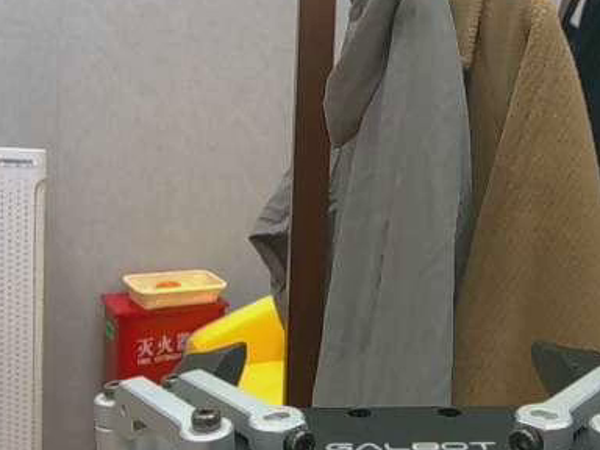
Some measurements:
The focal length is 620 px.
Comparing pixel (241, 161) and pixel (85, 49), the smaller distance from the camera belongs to pixel (85, 49).
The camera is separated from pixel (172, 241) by 2.13 meters.
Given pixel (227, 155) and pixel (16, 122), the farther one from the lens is pixel (227, 155).
